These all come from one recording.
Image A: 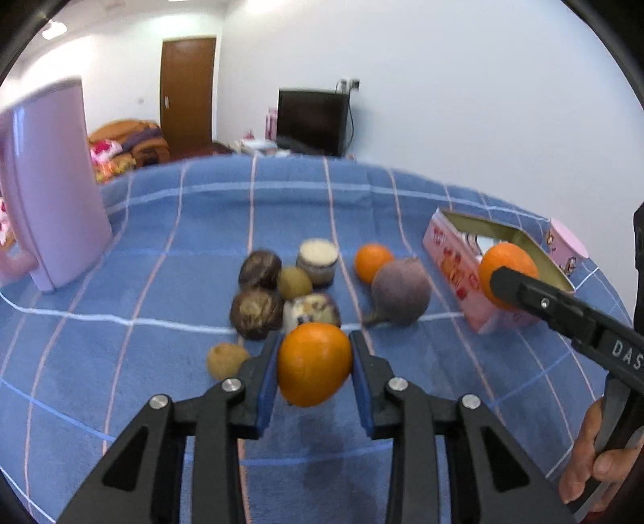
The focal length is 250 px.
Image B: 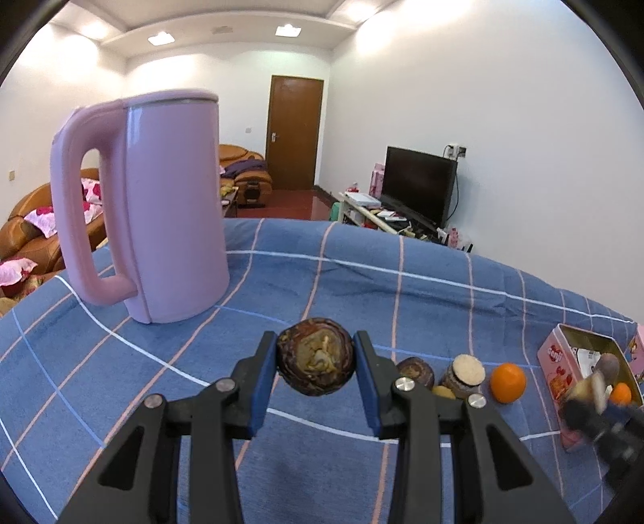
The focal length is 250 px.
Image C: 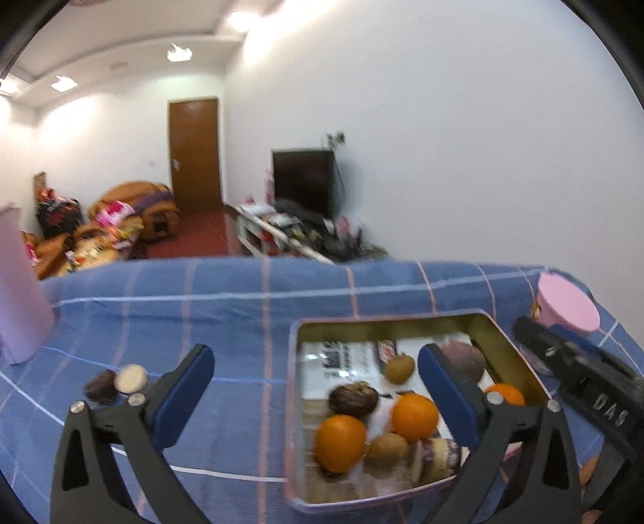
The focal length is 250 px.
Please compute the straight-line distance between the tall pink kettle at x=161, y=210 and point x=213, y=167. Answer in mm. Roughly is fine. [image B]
69mm
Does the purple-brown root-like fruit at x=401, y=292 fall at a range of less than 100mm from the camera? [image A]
nope
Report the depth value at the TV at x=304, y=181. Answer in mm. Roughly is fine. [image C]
1600mm
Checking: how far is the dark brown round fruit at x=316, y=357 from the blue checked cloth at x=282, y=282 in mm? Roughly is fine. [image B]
185mm
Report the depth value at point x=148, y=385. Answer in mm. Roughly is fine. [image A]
119mm
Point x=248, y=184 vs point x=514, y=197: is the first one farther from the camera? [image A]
nope
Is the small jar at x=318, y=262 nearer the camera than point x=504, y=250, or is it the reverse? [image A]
point x=504, y=250
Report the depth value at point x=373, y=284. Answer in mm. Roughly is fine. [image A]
184mm
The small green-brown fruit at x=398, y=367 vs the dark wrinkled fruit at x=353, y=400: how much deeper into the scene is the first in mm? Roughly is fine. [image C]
40mm
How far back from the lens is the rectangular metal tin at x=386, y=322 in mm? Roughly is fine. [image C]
218mm
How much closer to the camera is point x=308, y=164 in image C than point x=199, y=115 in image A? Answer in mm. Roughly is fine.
1598mm
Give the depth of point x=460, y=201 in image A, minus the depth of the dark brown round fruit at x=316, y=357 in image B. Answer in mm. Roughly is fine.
209mm
